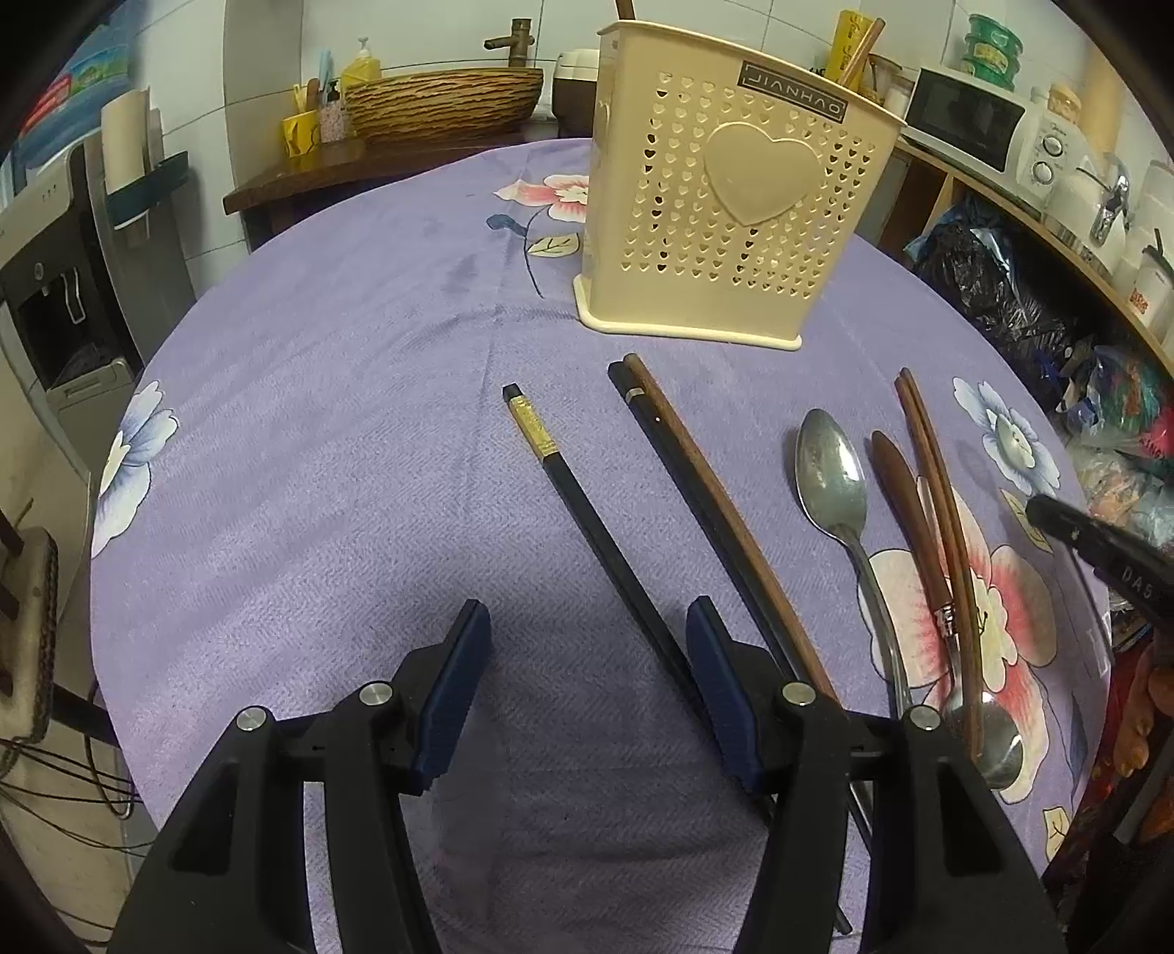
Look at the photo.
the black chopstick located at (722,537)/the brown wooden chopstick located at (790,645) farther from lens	The black chopstick
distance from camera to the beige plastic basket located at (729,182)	15.2 centimetres
